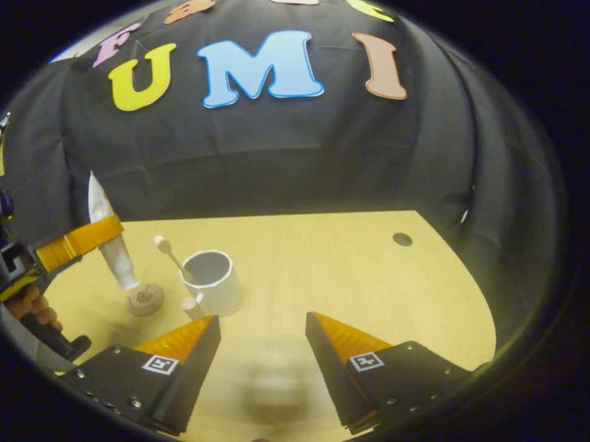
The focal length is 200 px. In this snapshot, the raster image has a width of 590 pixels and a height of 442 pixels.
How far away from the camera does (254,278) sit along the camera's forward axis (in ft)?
1.170

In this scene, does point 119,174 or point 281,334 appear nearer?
point 281,334

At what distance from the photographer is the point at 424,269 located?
35.6 centimetres

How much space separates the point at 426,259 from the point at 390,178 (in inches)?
13.18

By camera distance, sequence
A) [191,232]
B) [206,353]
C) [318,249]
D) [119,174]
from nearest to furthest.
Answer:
[206,353] → [318,249] → [191,232] → [119,174]

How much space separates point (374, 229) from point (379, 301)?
239mm

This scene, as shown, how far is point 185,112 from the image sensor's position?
47.5 centimetres

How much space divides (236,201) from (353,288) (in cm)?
49.2

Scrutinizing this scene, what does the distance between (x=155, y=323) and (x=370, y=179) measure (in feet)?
2.303

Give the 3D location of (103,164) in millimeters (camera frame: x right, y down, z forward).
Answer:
(-799, -295, 508)

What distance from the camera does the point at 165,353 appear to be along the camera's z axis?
0.215ft

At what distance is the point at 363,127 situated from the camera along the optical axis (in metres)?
0.507

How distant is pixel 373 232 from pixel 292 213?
0.960ft

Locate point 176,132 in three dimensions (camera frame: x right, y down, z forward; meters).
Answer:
(-0.377, -0.343, 0.508)

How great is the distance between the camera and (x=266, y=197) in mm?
643

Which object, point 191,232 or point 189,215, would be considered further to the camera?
point 189,215

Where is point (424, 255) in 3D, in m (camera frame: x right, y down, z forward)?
(0.315, 0.088, 0.392)

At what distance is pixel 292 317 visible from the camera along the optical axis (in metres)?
0.283

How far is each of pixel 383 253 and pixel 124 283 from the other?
1.507ft

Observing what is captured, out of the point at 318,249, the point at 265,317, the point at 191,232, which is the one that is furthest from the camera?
the point at 191,232

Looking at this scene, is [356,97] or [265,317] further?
[356,97]

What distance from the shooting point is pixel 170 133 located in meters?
0.508

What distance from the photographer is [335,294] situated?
322 millimetres
